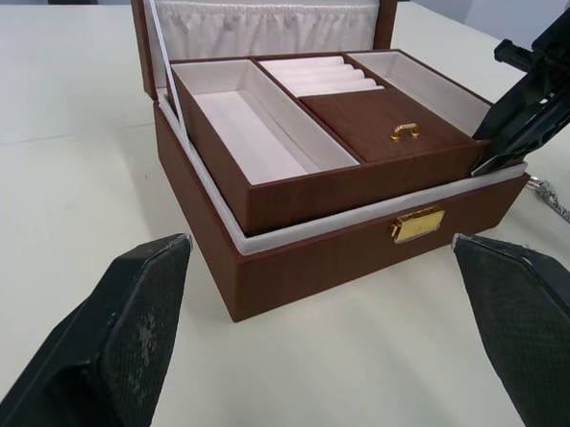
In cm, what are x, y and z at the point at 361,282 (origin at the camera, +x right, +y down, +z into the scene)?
(4.9, 4.4, 24.0)

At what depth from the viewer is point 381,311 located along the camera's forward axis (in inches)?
8.86

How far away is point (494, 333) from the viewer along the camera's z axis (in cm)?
8.1

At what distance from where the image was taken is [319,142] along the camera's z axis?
22.7 centimetres

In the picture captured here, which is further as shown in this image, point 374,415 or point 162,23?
point 162,23

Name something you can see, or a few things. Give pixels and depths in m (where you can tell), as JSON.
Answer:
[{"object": "tray", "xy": [358, 177], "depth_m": 0.189}, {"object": "ring rolls", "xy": [318, 76]}]

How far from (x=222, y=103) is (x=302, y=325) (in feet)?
0.56

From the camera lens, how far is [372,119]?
24.4 centimetres

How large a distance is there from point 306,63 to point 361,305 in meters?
0.19

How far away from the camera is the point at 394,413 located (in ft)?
0.59

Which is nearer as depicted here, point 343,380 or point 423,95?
point 343,380

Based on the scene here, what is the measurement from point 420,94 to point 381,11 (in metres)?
0.10

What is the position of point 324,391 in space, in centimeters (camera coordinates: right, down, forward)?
(1.9, 8.7, 18.5)

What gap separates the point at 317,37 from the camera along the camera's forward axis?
1.101 feet

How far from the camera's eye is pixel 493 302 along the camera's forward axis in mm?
81

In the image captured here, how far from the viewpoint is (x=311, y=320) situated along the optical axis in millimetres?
214

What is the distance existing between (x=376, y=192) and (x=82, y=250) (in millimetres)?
179

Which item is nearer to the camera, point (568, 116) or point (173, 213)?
point (568, 116)
